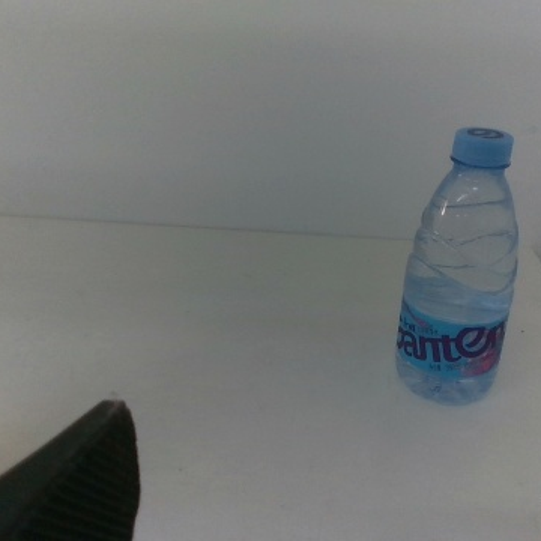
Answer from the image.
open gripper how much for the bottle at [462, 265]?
5.8 centimeters

